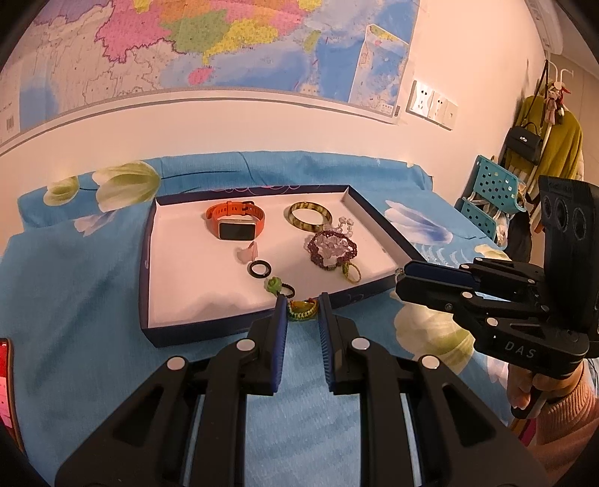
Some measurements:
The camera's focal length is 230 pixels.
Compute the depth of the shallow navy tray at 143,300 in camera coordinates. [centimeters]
Looking through the camera, the shallow navy tray at 143,300 is about 14.6 centimeters away.
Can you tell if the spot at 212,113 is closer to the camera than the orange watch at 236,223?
Nope.
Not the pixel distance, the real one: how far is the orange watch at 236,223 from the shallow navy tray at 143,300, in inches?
Measured in 3D, the distance from the orange watch at 236,223 to the shallow navy tray at 143,300 is 5.1 inches.
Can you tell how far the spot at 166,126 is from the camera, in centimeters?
The spot at 166,126 is at a depth of 28.0 centimeters.
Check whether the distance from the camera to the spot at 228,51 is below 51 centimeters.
Yep.
